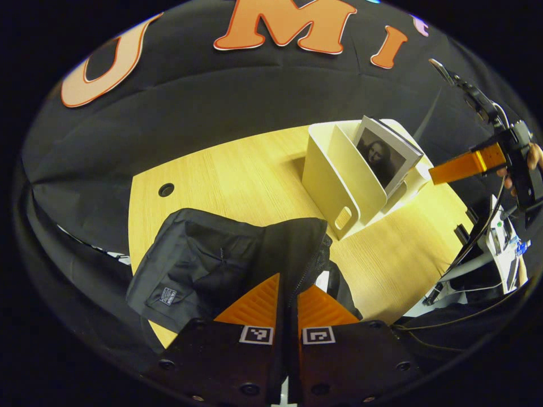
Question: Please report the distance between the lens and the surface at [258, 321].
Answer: About 7.6 cm

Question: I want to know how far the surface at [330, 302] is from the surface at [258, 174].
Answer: About 47.5 cm

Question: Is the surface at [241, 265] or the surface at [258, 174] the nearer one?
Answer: The surface at [241, 265]

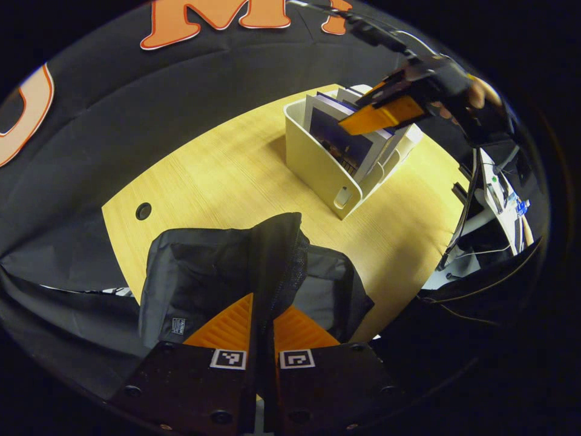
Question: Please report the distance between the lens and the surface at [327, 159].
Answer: About 33.6 cm

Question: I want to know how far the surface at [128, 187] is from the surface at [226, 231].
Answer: About 40.6 cm

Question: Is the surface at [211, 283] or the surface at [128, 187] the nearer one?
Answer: The surface at [211, 283]

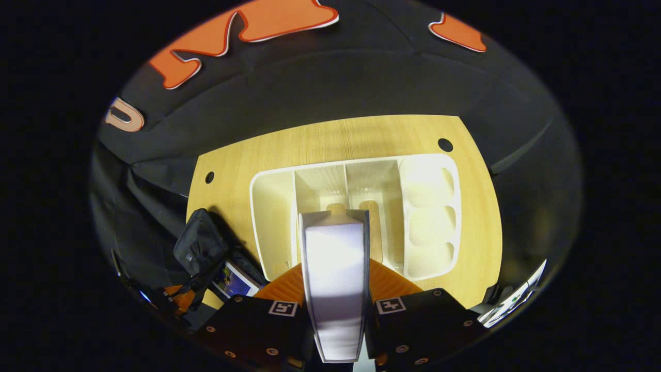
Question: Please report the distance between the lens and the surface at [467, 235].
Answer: About 31.8 cm

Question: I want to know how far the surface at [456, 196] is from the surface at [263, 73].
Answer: About 42.0 cm

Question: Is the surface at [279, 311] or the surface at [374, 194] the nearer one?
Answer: The surface at [279, 311]

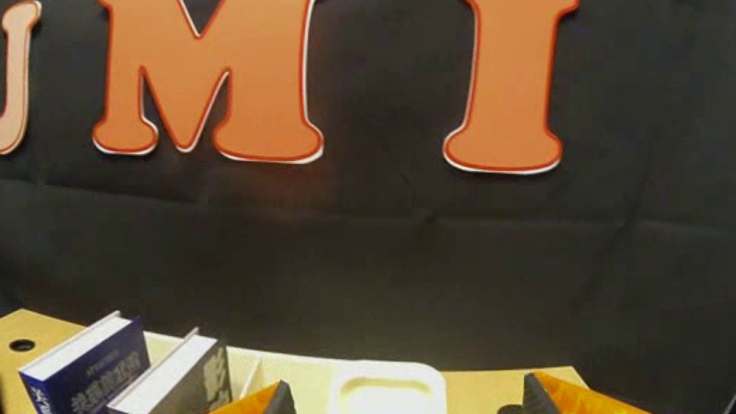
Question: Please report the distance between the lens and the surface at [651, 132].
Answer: About 53.0 cm

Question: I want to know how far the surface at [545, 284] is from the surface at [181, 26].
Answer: About 65.0 cm

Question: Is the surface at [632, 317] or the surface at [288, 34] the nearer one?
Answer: The surface at [288, 34]

